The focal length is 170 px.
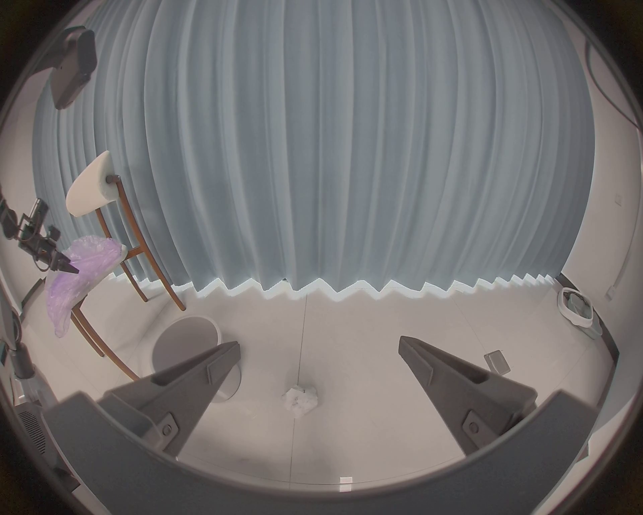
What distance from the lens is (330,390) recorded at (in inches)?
18.14

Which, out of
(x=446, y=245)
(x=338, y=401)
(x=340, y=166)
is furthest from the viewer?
(x=446, y=245)

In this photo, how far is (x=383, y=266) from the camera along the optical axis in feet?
2.508

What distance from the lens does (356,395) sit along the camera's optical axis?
44.2 cm

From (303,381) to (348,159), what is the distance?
0.724 meters

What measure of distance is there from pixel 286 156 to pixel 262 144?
5.22 inches

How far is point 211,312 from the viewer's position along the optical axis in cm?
73.9

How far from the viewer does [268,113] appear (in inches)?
18.64

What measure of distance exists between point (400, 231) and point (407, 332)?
0.406 m

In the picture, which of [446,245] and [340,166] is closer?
[340,166]

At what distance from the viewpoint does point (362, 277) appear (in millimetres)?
861

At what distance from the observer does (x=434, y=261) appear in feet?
2.449

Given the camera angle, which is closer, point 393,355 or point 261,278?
point 393,355

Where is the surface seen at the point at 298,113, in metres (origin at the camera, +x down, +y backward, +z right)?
(-0.458, -0.453, -0.071)

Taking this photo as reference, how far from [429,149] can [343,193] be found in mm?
352

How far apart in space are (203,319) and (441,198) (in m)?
0.948

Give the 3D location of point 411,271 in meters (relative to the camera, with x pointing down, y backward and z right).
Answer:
(0.064, -0.793, 0.446)

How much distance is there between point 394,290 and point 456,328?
338 mm

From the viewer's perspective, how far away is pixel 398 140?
487 mm

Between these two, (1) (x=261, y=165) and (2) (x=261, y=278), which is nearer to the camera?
(1) (x=261, y=165)

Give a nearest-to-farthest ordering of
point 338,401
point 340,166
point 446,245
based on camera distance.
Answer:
point 338,401
point 340,166
point 446,245

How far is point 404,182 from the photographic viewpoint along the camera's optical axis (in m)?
0.543

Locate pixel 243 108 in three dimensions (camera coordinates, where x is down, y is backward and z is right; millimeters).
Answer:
(-489, -430, -251)
